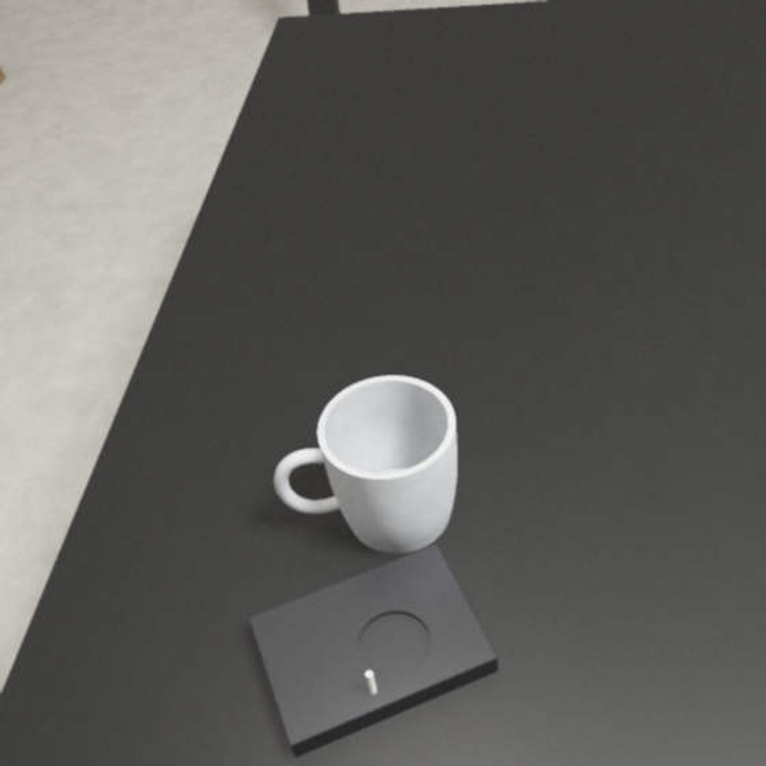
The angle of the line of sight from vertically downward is 45°.
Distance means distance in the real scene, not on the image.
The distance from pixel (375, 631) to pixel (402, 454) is 150 mm.
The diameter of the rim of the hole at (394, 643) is 49 mm.
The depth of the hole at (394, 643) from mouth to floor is 4 mm.
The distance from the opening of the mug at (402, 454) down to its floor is 92 mm.
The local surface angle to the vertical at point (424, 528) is 8°.
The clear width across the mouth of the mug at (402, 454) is 87 mm.
